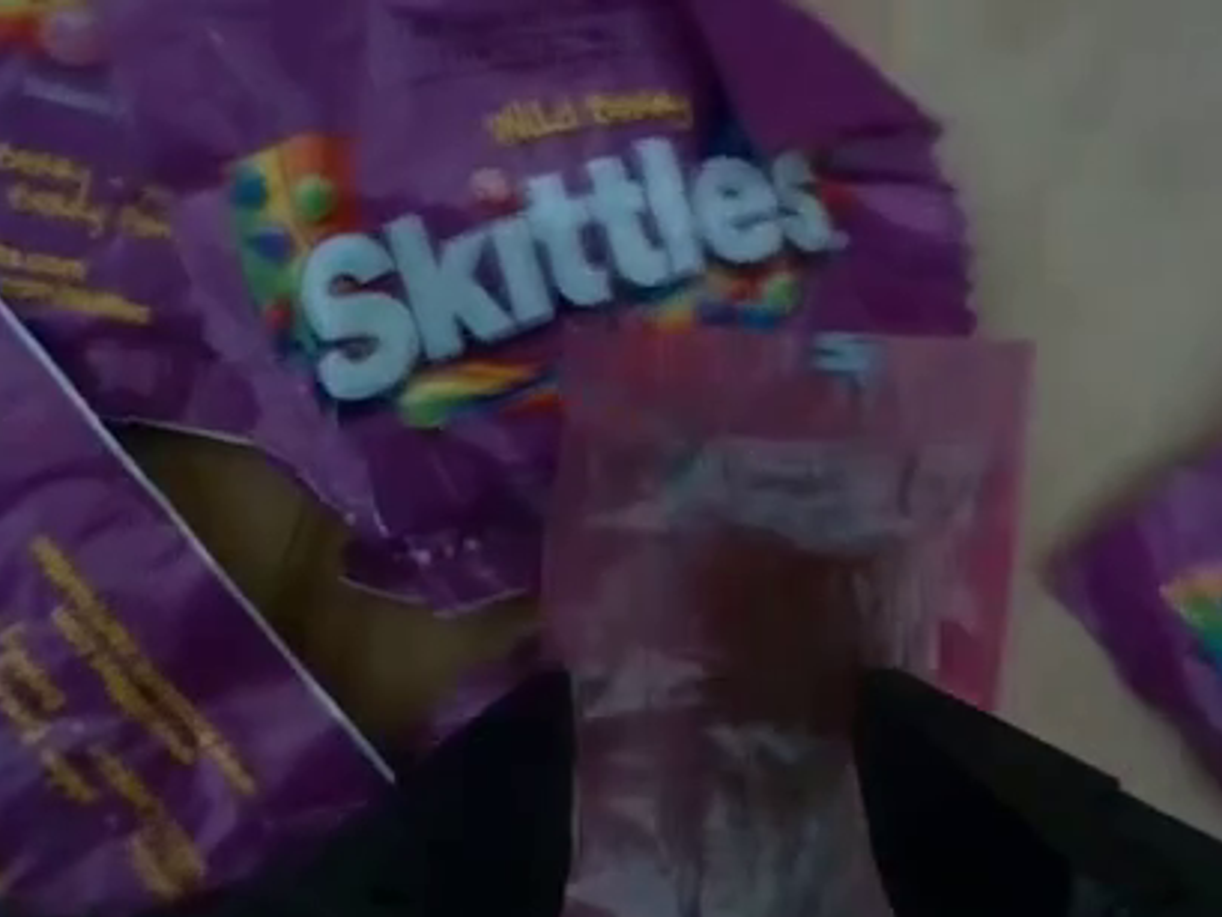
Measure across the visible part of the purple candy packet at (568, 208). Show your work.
Physical size ≈ 7.5 cm
Edge pixels: (211, 335), (898, 92)
Size in the image = √((898 − 211)² + (335 − 92)²) = 729 px
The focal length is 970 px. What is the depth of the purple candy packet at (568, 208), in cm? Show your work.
Distance = focal length × physical size ÷ size in the image = 970 × 7.5 ÷ 729 = 10.0 cm
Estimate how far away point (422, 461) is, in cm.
9.7
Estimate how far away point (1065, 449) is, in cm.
11.7
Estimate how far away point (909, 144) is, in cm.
10.3
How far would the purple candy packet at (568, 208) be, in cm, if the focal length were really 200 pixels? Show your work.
Distance = focal length × physical size ÷ size in the image = 200 × 7.5 ÷ 729 = 2.1 cm
